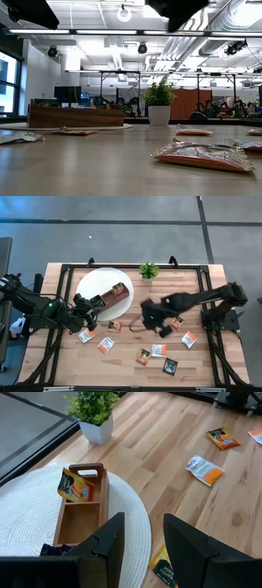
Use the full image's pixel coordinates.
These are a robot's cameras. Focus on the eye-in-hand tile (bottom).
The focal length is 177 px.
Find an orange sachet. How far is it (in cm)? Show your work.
Position in the image: (76, 486)
Edge pixels: (60, 480), (92, 498)
Span in the image = √((92 − 60)² + (498 − 480)²) = 37 px
Real span ≈ 7.5 cm
Distance from the camera = focal length × real span ÷ span in the image = 177 × 7.5 ÷ 37 = 35.9 cm
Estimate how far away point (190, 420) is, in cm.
56.8
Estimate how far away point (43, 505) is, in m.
0.383
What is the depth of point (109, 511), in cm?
36.7
